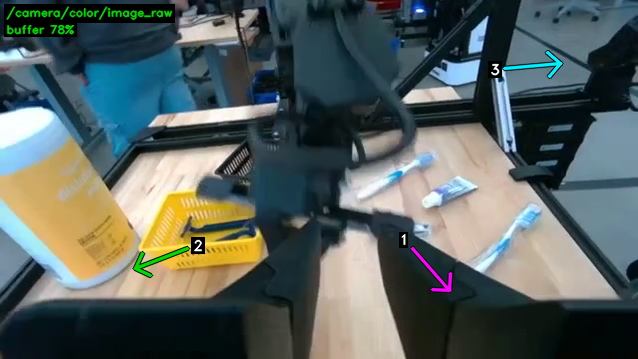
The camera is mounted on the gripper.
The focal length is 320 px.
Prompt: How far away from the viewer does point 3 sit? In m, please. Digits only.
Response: 2.844

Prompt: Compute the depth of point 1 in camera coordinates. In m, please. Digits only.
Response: 0.062

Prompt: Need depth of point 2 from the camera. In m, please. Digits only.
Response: 0.442

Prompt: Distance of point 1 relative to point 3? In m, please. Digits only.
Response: 3.648

